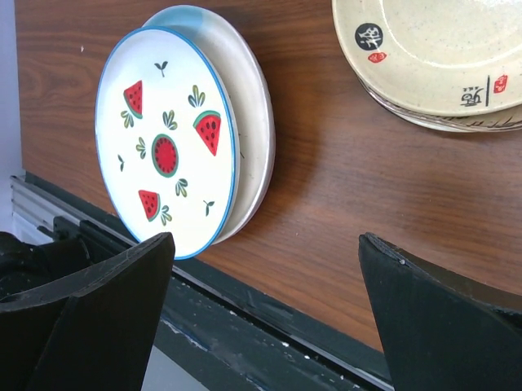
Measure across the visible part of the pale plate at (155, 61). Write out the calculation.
Real span: about 19.8 cm
Edges: (148, 27), (186, 257)
Apparent span = sqrt((186 - 148)^2 + (257 - 27)^2) = 233 px
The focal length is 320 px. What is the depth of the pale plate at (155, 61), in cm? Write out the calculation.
Depth = focal length * real span / apparent span = 320 * 19.8 / 233 = 27.2 cm
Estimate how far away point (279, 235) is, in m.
0.29
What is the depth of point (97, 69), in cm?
42.2
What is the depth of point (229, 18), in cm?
29.2
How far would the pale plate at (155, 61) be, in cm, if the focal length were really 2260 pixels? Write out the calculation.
Depth = focal length * real span / apparent span = 2260 * 19.8 / 233 = 192.1 cm
